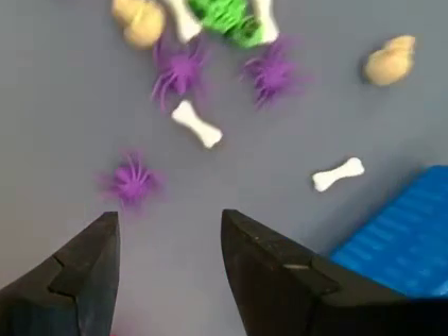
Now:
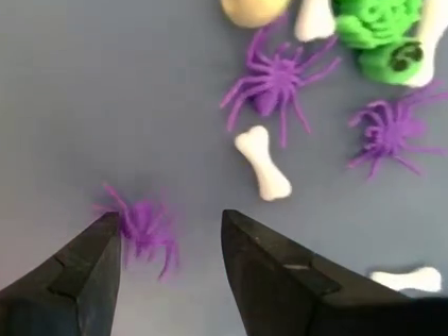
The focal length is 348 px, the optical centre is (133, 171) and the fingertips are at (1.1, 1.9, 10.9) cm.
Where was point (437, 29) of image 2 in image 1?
[265, 3]
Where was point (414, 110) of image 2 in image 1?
[281, 55]
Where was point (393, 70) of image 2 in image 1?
[247, 38]
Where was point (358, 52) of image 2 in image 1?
[225, 35]
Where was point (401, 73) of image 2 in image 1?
[252, 38]
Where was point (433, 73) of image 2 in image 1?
[278, 30]
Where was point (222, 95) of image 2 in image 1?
[150, 90]
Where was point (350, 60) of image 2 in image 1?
[223, 40]
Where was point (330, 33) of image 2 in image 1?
[198, 31]
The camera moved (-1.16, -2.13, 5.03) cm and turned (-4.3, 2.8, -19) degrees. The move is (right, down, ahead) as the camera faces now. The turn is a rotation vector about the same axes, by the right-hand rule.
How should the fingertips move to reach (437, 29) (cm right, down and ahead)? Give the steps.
Match in image 1: (265, 3)
Lens distortion: small
With the camera's turn undone = (265, 3) rotated by (4.3, -2.8, 19) degrees = (302, 25)
Shift in x = 302 − 437 = -135 px
Pixels from centre = 302 − 133 = 169 px
Depth = (focal length × move right − pixels from centre × move ahead) / shift = (348 × (-1.16) − 169 × 5.03) / (-135) = (-403.68 − 850.07) / (-135) = -1253.75 / (-135) = 9.3 cm
Right of the camera = (x − centre x) × depth / focal length = (437 − 133) × 9.3 / 348 = 8.1 cm
Down from the camera = (y − centre y) × depth / focal length = (29 − 171) × 9.3 / 348 = -3.8 cm
Offset = (right, down, depth) − fingertips = (8.1, -3.8, 9.3) − (1.1, 1.9, 10.9) = (7.0, -5.7, -1.6) cm
Is that point where the fingertips would close? no
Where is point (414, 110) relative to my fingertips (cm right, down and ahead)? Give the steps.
Match in image 1: (281, 55)
Lens distortion: small
With the camera's turn undone = (281, 55) rotated by (4.3, -2.8, 19) degrees = (298, 81)
Shift in x = 298 − 414 = -116 px
Pixels from centre = 298 − 133 = 165 px
Depth = (focal length × move right − pixels from centre × move ahead) / shift = (348 × (-1.16) − 165 × 5.03) / (-116) = (-403.68 − 829.95) / (-116) = -1233.63 / (-116) = 10.6 cm
Right of the camera = (x − centre x) × depth / focal length = (414 − 133) × 10.6 / 348 = 8.6 cm
Down from the camera = (y − centre y) × depth / focal length = (110 − 171) × 10.6 / 348 = -1.9 cm
Offset = (right, down, depth) − fingertips = (8.6, -1.9, 10.6) − (1.1, 1.9, 10.9) = (7.5, -3.8, -0.3) cm
Is that point where the fingertips would close? no
